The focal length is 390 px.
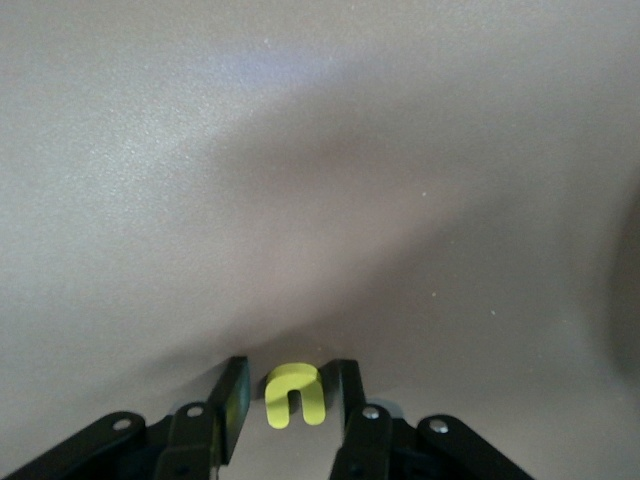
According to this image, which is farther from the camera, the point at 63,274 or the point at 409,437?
the point at 63,274

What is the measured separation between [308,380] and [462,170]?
0.100 meters

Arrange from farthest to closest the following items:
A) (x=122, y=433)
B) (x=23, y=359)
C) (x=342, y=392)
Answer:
(x=23, y=359) > (x=342, y=392) > (x=122, y=433)

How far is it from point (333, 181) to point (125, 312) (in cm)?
9.5

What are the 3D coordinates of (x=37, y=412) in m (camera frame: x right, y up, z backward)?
(-0.117, -0.070, -0.157)

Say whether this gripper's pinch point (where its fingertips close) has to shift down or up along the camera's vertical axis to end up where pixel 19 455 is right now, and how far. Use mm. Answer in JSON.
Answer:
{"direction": "down", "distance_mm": 30}

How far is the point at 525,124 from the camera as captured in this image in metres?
0.141

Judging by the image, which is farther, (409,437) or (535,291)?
(535,291)

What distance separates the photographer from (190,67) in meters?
0.132

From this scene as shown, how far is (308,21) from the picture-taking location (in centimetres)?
13.0

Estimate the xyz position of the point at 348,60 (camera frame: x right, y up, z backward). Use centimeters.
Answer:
(0.9, 6.3, -13.3)

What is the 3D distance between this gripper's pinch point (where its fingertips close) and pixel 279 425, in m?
0.018

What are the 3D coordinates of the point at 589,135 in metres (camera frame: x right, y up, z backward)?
(0.099, 0.040, -0.143)

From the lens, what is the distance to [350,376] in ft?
0.460

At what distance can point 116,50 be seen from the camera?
129 mm

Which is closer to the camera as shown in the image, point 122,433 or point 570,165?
point 122,433

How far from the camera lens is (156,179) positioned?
13.9 centimetres

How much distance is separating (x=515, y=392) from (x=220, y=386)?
124 millimetres

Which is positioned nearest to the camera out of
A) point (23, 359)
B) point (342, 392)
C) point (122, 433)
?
point (122, 433)

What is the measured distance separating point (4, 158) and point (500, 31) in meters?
0.180

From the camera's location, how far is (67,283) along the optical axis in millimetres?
146

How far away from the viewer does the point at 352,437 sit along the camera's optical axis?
10.2cm

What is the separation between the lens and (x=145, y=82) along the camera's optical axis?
13.2cm

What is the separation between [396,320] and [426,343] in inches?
0.66

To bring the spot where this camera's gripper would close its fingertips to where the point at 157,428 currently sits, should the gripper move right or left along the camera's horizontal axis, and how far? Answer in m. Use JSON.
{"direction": "left", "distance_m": 0.038}

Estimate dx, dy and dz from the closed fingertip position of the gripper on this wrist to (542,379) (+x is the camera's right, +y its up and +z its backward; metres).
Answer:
(0.106, 0.000, -0.002)

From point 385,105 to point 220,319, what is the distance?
0.334 feet
